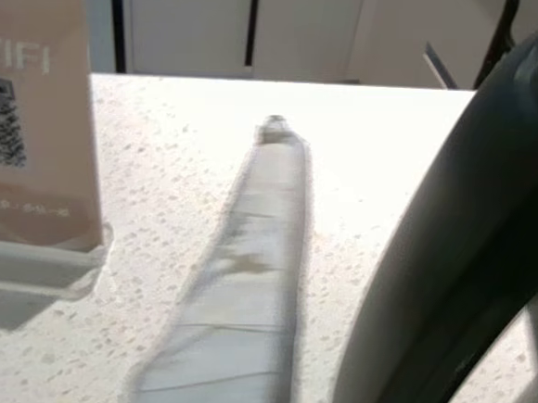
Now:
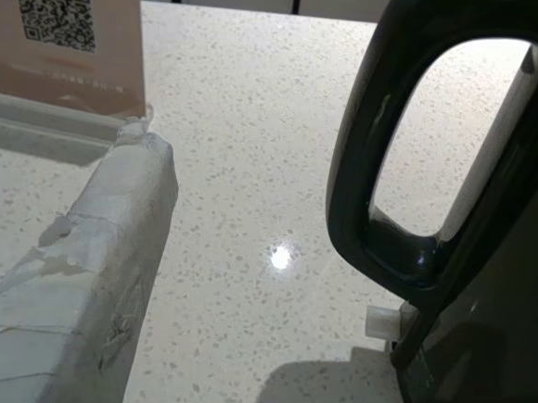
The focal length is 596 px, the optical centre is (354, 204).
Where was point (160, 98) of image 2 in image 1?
[121, 210]
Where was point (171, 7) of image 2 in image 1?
[126, 80]
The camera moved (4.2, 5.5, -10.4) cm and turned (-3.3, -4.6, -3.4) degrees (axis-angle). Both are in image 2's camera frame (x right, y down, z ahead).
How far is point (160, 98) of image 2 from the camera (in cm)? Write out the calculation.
Match in image 1: (121, 210)
Lens distortion: small
With the camera's turn undone = (121, 210) rotated by (3.3, 4.6, 3.4) degrees = (175, 164)
Disparity in y = 164 - 98 = 66 px
Pixels from centre = 164 - 204 = -40 px
Depth = (focal length * move down - pixels from centre * move ahead) / disparity = (596 * 5.5 - (-40) * (-10.4)) / 66 = (3278 - 416) / 66 = 2862 / 66 = 43.4 cm
